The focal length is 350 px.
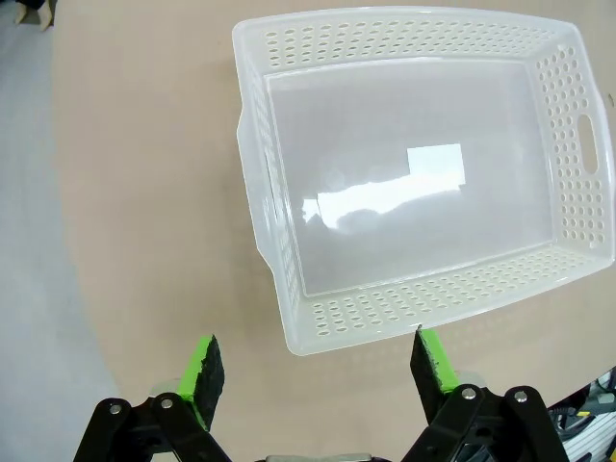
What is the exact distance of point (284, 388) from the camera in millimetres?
293

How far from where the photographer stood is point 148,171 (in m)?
0.263

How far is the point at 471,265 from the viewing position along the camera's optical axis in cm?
28.7

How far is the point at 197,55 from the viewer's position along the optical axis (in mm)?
252

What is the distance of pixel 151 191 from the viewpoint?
10.46 inches

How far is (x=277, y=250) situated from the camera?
20.7cm

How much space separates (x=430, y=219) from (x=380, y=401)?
0.174 m

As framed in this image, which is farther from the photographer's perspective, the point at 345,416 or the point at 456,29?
the point at 345,416

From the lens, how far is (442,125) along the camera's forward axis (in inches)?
10.60

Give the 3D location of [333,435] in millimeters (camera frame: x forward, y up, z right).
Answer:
(302, -195, 25)

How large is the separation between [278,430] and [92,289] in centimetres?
21.9

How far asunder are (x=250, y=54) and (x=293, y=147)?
8.4 centimetres

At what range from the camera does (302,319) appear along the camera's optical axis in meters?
0.241

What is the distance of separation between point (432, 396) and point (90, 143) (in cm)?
30.8

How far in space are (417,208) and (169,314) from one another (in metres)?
0.227

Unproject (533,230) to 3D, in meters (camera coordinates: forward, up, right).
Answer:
(0.286, 0.005, 0.216)

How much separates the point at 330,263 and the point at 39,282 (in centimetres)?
102.5

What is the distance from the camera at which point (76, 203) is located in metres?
0.263

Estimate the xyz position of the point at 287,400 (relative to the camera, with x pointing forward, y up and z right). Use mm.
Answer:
(295, -150, -19)

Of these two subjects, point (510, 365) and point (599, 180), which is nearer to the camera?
point (599, 180)
